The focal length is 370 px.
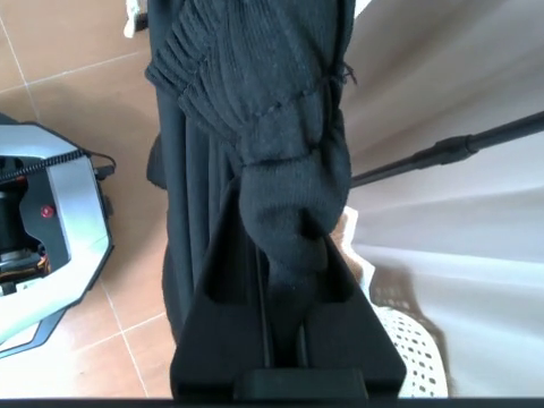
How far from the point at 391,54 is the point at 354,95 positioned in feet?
0.727

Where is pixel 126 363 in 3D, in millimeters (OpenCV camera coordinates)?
(-437, 478, 1055)

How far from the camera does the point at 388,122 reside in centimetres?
97.5

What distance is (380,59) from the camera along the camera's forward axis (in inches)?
35.06

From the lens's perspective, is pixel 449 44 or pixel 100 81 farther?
pixel 100 81

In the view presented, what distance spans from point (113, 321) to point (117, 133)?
570 millimetres

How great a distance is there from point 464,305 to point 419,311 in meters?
0.202

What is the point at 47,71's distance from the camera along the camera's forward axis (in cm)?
102.8

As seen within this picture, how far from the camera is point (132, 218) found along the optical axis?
1.083 meters

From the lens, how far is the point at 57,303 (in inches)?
32.61

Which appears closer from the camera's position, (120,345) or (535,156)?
(535,156)

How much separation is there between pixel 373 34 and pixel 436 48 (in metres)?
0.185

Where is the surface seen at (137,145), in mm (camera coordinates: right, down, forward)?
(-418, -182, 1099)

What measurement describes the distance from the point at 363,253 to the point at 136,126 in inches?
35.78

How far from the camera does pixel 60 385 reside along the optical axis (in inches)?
39.07

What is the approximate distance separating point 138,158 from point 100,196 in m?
0.257

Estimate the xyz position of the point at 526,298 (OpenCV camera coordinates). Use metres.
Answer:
(0.558, 0.209, 0.859)

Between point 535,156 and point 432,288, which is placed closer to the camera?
point 535,156

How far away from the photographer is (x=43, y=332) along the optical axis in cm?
84.3

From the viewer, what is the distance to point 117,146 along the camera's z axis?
1.079 metres

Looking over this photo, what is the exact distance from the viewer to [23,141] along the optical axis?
826mm
